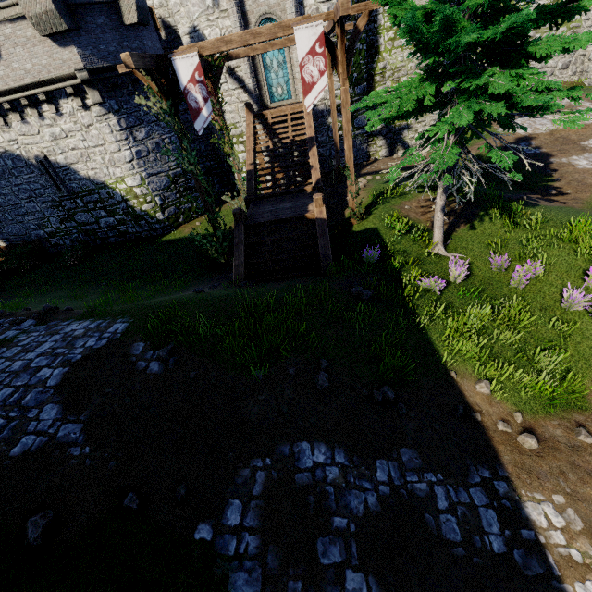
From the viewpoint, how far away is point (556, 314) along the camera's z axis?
770 cm

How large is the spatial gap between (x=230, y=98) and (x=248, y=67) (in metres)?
2.04

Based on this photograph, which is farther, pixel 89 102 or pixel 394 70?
pixel 394 70

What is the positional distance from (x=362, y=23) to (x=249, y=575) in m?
12.7

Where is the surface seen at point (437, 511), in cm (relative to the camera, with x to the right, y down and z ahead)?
(221, 337, 463)

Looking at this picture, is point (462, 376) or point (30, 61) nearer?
point (462, 376)

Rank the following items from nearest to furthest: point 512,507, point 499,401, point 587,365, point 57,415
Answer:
point 512,507
point 57,415
point 499,401
point 587,365

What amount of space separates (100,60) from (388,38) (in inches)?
650

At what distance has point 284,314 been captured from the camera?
6773 mm

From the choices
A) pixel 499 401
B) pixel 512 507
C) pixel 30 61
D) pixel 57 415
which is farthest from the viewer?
pixel 30 61

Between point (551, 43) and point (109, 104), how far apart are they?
17.7 m

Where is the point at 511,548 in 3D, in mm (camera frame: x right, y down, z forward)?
(3192, 3739, 4375)

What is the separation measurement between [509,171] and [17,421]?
70.3ft

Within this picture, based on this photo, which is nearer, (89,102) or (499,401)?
(499,401)

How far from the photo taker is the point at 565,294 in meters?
7.59

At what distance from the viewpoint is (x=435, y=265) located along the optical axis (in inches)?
385

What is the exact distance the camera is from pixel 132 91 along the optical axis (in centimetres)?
1534

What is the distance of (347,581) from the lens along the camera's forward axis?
3883 mm

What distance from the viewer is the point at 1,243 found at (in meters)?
19.7

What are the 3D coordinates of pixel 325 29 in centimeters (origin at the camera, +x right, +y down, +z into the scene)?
(122, -1121, 1243)

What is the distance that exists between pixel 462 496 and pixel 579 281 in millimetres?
7025

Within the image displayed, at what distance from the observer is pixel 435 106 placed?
9.01m

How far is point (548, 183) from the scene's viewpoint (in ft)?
46.1
